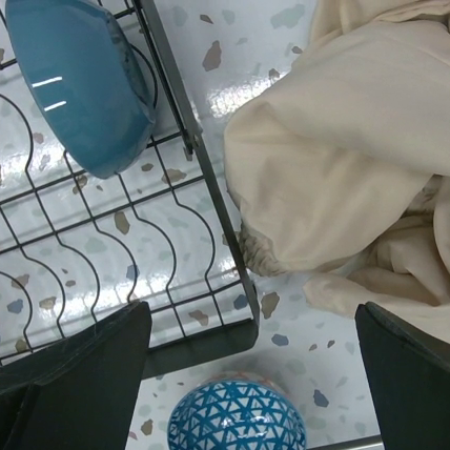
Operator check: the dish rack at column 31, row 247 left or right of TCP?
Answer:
Left
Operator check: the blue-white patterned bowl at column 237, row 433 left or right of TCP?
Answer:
Left
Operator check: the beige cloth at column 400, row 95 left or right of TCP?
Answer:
Right
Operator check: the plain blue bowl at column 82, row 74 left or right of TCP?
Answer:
Left
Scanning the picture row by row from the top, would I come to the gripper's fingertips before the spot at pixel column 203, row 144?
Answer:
No
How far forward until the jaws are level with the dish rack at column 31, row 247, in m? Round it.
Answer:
0.16 m
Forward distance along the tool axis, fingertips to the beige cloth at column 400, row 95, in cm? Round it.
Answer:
12 cm
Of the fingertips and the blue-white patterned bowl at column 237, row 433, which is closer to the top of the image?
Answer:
The fingertips
